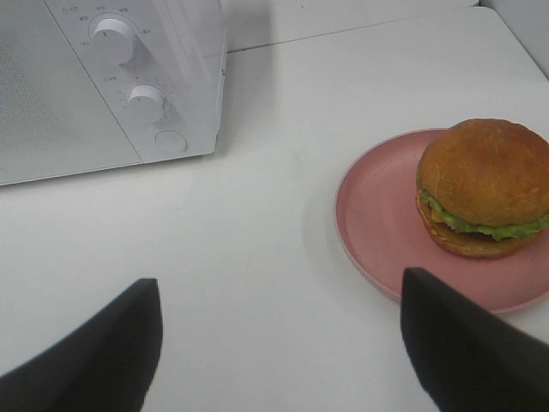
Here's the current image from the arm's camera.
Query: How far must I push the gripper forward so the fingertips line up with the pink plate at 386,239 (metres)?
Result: The pink plate at 386,239: 0.273 m.
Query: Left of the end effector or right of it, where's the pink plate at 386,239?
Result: Confirmed: right.
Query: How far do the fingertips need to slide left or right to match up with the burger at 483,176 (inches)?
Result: Close to 6.2 in right.
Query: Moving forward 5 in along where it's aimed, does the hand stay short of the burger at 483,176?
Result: Yes.
